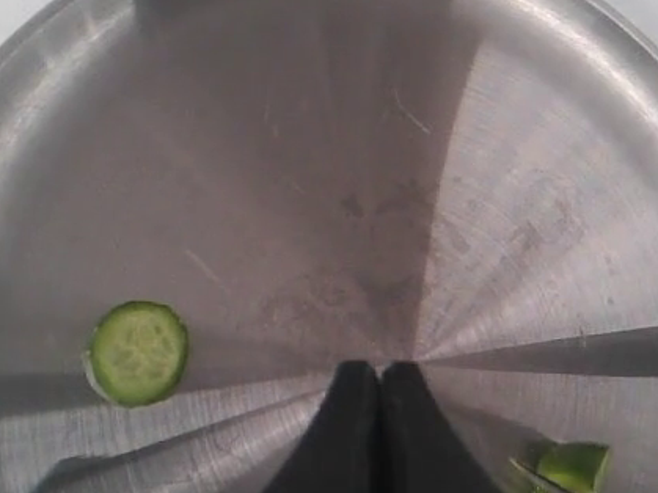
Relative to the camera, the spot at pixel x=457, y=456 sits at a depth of 89 millimeters.
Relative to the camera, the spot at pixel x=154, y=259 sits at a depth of 198 millimeters.
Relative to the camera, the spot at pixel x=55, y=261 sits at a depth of 191 millimeters.
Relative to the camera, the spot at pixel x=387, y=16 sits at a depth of 230 millimeters.
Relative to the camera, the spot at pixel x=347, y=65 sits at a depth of 224 millimeters.
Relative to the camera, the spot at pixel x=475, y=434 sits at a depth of 213 millimeters.
